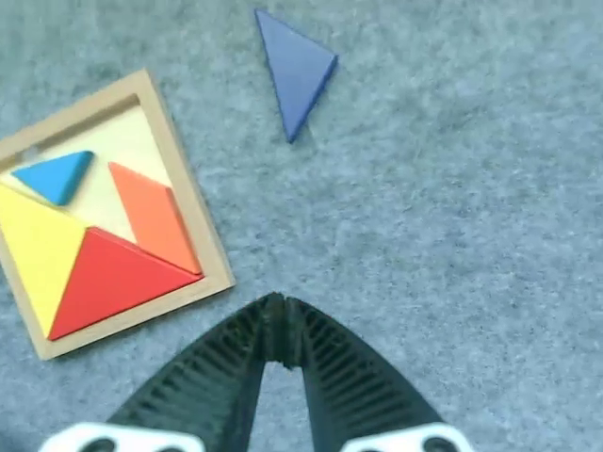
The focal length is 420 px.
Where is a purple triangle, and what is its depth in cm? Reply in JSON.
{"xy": [297, 71], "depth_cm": 20.9}
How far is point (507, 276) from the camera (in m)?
0.212
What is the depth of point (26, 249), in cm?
23.3
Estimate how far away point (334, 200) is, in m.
0.219
